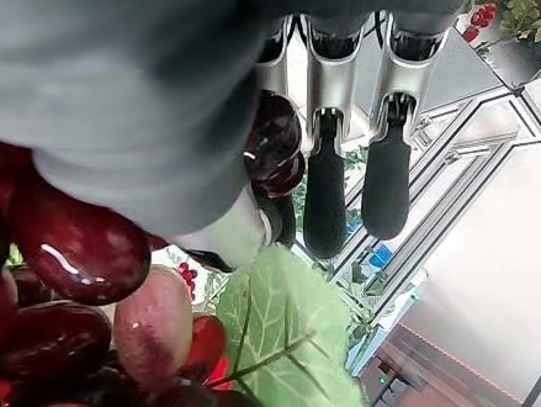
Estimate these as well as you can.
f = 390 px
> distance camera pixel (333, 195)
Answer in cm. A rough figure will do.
Around 17 centimeters.
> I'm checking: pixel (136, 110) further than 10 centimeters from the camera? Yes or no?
No.
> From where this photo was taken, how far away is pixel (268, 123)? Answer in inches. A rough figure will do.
Around 5 inches.
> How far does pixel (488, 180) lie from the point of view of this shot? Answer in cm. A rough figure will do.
Around 103 centimeters.
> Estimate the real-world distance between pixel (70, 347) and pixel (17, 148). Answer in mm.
Around 48 millimeters.
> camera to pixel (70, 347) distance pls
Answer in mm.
Around 93 millimeters.
